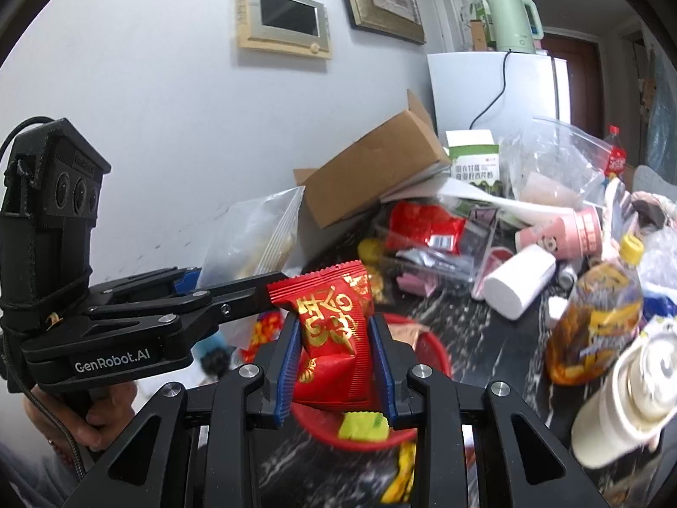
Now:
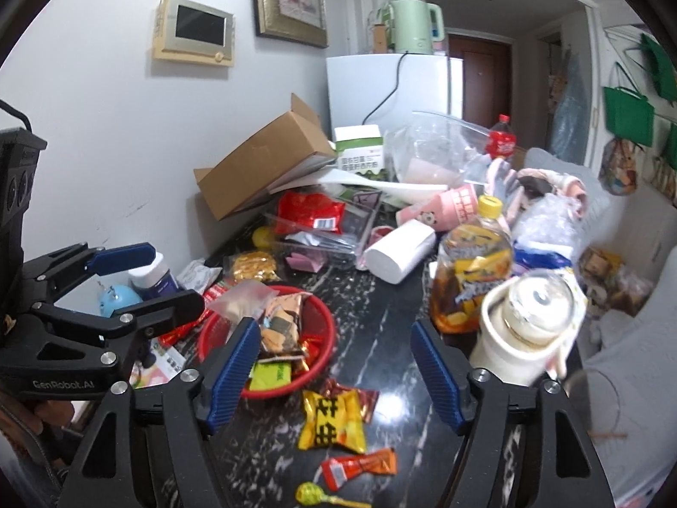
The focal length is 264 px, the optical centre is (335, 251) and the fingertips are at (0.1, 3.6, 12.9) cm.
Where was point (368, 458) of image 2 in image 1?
out of view
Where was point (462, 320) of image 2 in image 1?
[578, 373]
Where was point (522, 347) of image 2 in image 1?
[638, 425]
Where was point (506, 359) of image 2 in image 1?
[620, 437]
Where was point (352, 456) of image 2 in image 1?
out of view
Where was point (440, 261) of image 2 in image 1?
[570, 304]
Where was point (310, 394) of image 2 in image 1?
[409, 446]
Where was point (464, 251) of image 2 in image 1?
[601, 300]
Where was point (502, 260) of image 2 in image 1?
[634, 313]
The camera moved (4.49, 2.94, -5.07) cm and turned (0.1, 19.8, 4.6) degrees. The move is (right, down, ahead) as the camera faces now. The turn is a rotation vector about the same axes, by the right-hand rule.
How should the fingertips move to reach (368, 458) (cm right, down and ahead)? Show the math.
Match in image 1: out of view, so can't triangulate
Estimated depth ≈ 21.0 cm
Right of the camera ≈ 3.4 cm
Down from the camera ≈ 21.5 cm
Offset = (right, down, depth) - fingertips = (3.4, 21.5, 21.0) - (0.1, 3.6, 12.9) = (3.3, 17.9, 8.1) cm
Between the fingers? no
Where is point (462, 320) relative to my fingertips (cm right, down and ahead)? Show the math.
Match in image 1: (578, 373)
Lens distortion: too large to triangulate
Estimated depth ≈ 32.3 cm
Right of the camera ≈ 17.3 cm
Down from the camera ≈ 9.4 cm
Offset = (right, down, depth) - fingertips = (17.3, 9.4, 32.3) - (0.1, 3.6, 12.9) = (17.2, 5.8, 19.4) cm
Between the fingers? no
